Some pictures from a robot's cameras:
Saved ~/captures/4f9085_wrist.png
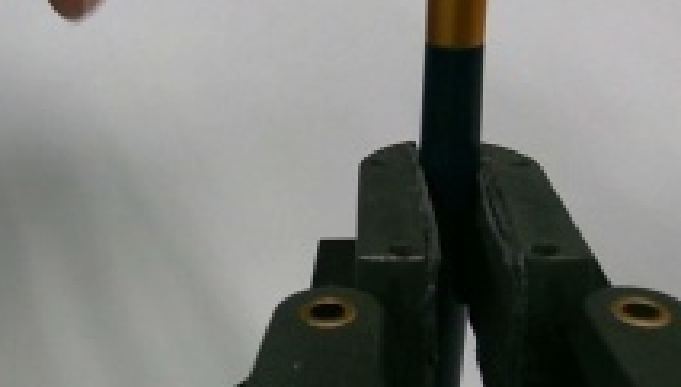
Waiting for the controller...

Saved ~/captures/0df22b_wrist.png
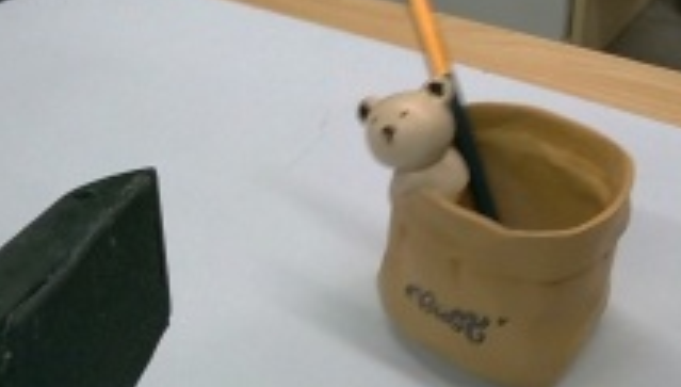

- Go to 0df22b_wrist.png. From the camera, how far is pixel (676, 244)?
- about 28.8 cm
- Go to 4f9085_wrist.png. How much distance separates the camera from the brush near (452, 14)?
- about 8.6 cm
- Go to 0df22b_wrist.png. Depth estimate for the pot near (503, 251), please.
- about 20.1 cm
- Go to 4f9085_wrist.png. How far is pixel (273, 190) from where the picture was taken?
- about 26.3 cm
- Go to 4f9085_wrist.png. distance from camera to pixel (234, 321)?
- about 22.6 cm
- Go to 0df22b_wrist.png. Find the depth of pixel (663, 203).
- about 30.9 cm
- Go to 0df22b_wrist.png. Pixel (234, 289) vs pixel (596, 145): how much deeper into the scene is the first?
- about 6.7 cm
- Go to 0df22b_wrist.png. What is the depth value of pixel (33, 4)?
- about 57.7 cm
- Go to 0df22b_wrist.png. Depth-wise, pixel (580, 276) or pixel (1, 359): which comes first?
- pixel (1, 359)
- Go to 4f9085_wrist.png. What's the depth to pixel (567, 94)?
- about 28.5 cm
